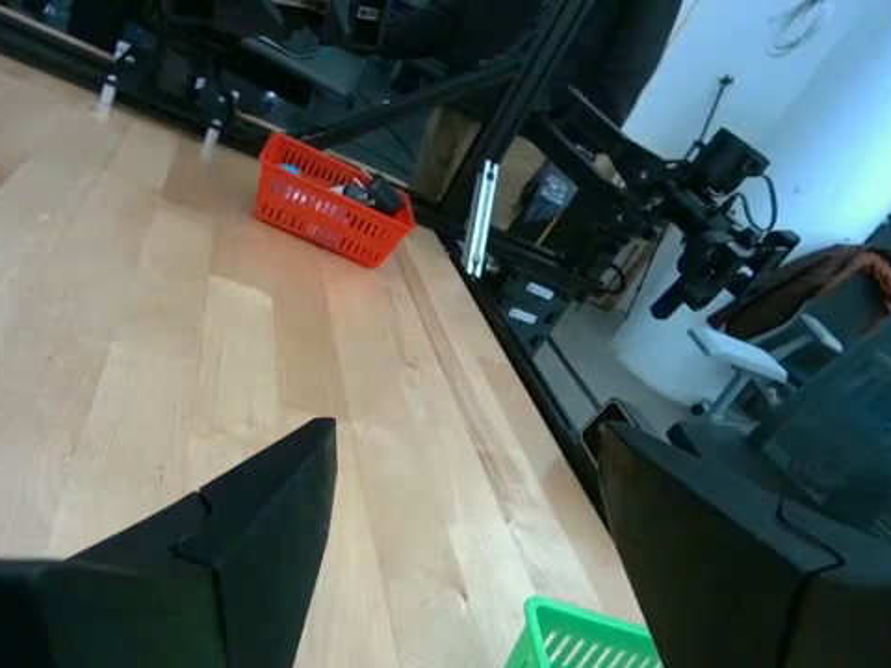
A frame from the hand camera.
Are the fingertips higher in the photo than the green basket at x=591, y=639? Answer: Yes.
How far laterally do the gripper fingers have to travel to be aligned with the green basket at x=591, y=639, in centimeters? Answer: Close to 6.4cm right.
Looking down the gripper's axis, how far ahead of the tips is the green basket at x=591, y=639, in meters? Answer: 0.092m more.
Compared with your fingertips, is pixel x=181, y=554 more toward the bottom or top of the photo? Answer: Pixel x=181, y=554 is nearer the bottom of the photo than the fingertips.
